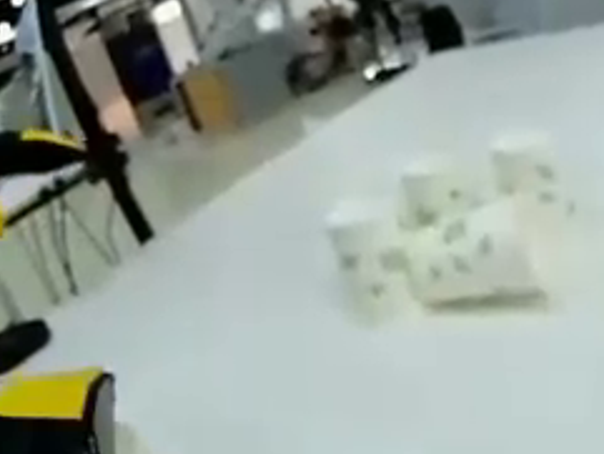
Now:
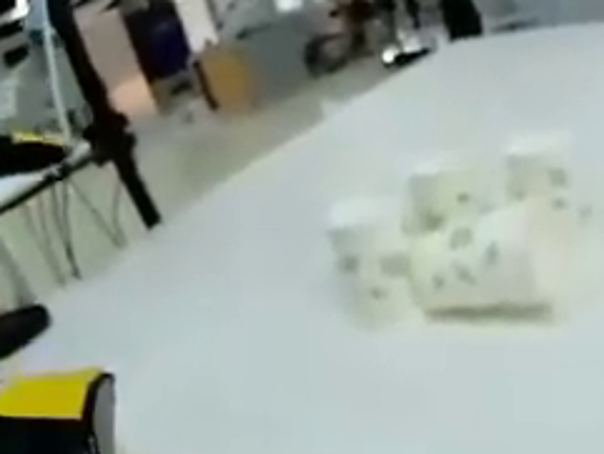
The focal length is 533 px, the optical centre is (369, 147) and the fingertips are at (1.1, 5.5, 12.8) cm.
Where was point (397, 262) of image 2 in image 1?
[394, 257]
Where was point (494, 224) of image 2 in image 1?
[486, 218]
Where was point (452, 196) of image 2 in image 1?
[444, 193]
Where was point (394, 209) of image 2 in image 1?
[389, 207]
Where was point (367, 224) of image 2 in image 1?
[364, 222]
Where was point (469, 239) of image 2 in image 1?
[463, 233]
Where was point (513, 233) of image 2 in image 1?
[505, 225]
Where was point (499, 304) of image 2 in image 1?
[496, 293]
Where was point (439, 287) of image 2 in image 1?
[437, 278]
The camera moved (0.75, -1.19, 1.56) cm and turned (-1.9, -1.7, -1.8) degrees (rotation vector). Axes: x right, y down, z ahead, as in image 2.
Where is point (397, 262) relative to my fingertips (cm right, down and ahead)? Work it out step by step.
Match in image 1: (394, 257)
Lens distortion: small
With the camera's turn undone = (394, 257) rotated by (1.9, 1.7, 1.8) degrees = (406, 240)
Shift in y = 240 - 262 = -22 px
Pixels from centre = 240 - 147 = 93 px
Depth = (focal length · move down - pixels from centre · move ahead) / shift = (533 · (-1.19) - 93 · 1.56) / (-22) = (-634.27 - 145.08) / (-22) = -779.35 / (-22) = 35.4 cm
Right of the camera = (x - centre x) · depth / focal length = (397 - 369) · 35.4 / 533 = 1.9 cm
Down from the camera = (y - centre y) · depth / focal length = (262 - 147) · 35.4 / 533 = 7.6 cm
From the fingertips = (right, down, depth) - fingertips = (1.9, 7.6, 35.4) - (1.1, 5.5, 12.8) = (0.8, 2.1, 22.6) cm
Would the fingertips close on that exact spot? no
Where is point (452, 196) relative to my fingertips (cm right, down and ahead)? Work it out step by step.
Match in image 1: (444, 193)
Lens distortion: small
With the camera's turn undone = (444, 193) rotated by (1.9, 1.7, 1.8) degrees = (459, 178)
Shift in y = 178 - 196 = -18 px
Pixels from centre = 178 - 147 = 31 px
Depth = (focal length · move down - pixels from centre · move ahead) / shift = (533 · (-1.19) - 31 · 1.56) / (-18) = (-634.27 - 48.36) / (-18) = -682.63 / (-18) = 37.9 cm
Right of the camera = (x - centre x) · depth / focal length = (452 - 369) · 37.9 / 533 = 5.9 cm
Down from the camera = (y - centre y) · depth / focal length = (196 - 147) · 37.9 / 533 = 3.5 cm
From the fingertips = (right, down, depth) - fingertips = (5.9, 3.5, 37.9) - (1.1, 5.5, 12.8) = (4.8, -2.0, 25.1) cm
Would the fingertips close on that exact spot? no
